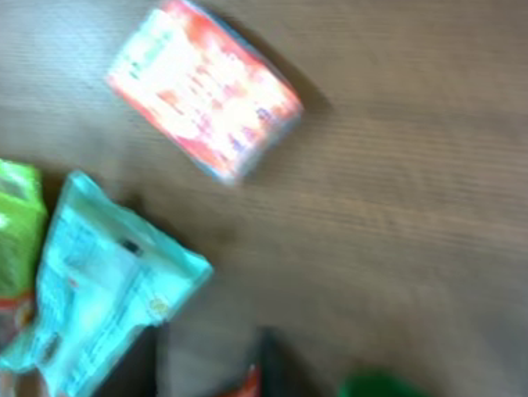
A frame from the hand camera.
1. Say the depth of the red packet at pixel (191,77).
19.2 cm
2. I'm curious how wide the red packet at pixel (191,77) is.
5.1 cm
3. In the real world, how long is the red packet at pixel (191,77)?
8.0 cm
